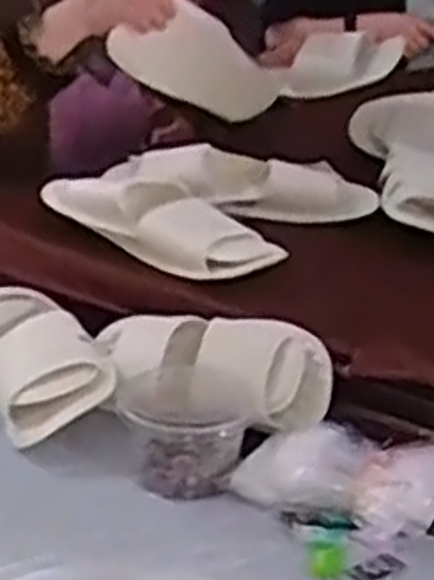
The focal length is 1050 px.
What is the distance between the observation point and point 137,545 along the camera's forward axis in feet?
2.654

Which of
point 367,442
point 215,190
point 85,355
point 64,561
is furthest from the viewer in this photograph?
point 215,190

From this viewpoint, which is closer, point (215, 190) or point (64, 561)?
point (64, 561)

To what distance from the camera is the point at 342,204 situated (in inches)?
51.25

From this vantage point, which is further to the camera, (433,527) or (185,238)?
(185,238)

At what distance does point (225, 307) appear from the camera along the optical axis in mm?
1047

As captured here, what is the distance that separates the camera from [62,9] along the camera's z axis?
1278 mm

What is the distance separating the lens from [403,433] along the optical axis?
93.1cm

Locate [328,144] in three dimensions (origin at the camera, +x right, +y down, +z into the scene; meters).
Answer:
(0.159, -0.203, 1.509)

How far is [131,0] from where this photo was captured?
127.2 centimetres

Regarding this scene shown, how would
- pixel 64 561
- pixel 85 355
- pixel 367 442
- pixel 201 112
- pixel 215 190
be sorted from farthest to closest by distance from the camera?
pixel 201 112
pixel 215 190
pixel 85 355
pixel 367 442
pixel 64 561

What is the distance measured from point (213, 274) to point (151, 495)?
0.280 m

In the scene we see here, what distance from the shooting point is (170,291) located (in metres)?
1.079

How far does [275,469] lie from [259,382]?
109mm

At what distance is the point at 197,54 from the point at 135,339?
1.586ft

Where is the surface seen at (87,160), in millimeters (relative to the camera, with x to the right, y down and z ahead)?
(-201, -199, 1709)

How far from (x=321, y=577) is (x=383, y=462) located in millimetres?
124

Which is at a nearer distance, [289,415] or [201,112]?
[289,415]

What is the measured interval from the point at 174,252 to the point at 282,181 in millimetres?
223

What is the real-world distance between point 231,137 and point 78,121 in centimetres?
26.8

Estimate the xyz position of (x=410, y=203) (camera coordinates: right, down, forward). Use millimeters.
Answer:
(226, -101, 1233)

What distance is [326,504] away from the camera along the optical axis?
0.860m

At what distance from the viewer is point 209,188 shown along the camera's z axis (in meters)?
1.267
